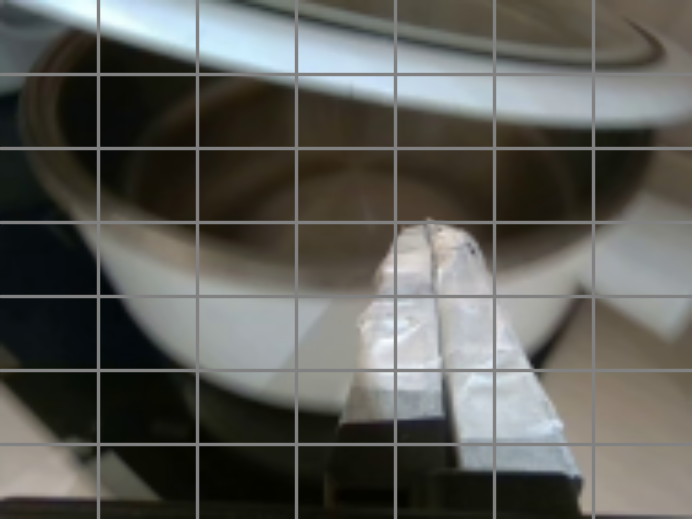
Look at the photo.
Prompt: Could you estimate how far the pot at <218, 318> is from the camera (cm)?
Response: 18.3 cm

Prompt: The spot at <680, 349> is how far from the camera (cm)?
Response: 26.2 cm

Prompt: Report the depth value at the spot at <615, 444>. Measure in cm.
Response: 22.6 cm

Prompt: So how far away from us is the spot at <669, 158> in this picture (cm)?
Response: 37.4 cm

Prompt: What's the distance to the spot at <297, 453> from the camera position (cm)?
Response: 22.9 cm

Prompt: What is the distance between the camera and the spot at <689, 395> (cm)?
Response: 24.1 cm

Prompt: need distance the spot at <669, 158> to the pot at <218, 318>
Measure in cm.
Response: 39.6 cm

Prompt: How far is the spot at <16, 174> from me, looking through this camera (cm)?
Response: 38.2 cm

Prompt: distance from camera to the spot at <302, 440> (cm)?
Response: 23.4 cm

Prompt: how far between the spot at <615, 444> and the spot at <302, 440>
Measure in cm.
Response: 16.2 cm

